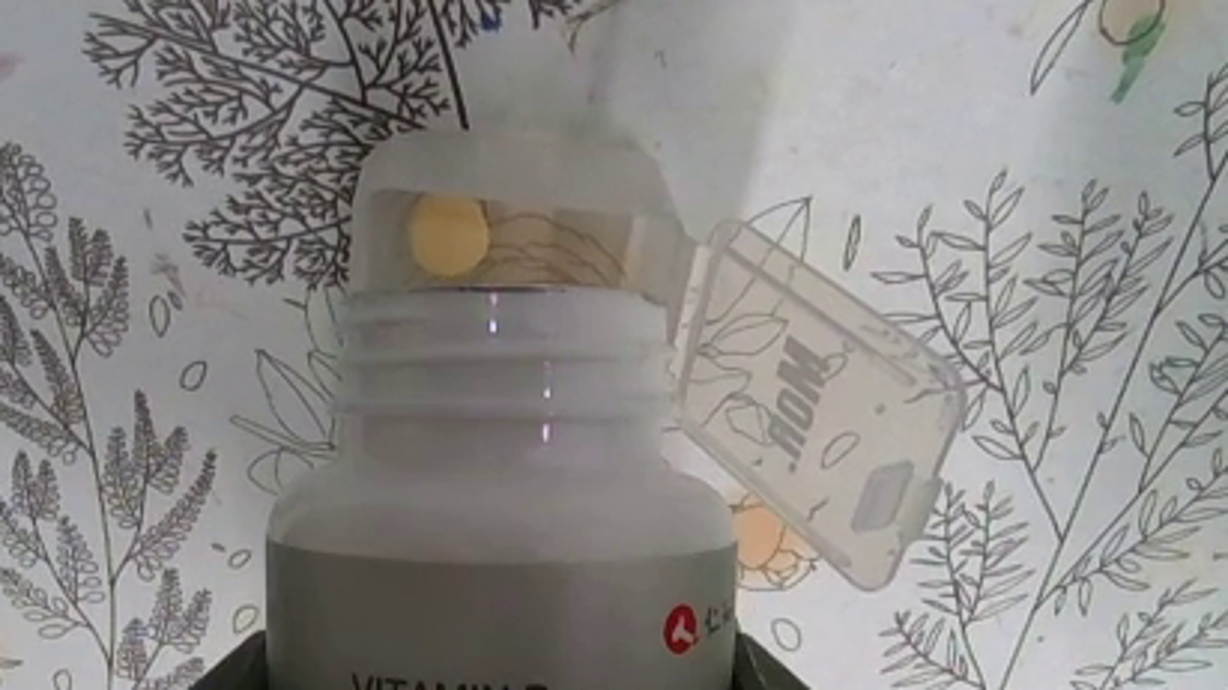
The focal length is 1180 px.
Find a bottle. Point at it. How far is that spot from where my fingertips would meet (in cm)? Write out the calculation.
Where the fingertips would meet: at (507, 654), depth ≈ 14.9 cm
Bottle: at (500, 607), depth ≈ 10.3 cm
Forward = object depth - fingertip depth = 10.3 - 14.9 = -4.6 cm
Right of the fingertips ≈ 0.0 cm
Down from the fingertips ≈ -1.0 cm
Straight-line distance = √(forward² + right² + down²) = √((-4.6)² + 0.0² + (-1.0)²) = 4.7 cm
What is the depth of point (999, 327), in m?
0.169
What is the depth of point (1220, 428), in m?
0.181
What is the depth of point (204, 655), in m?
0.204
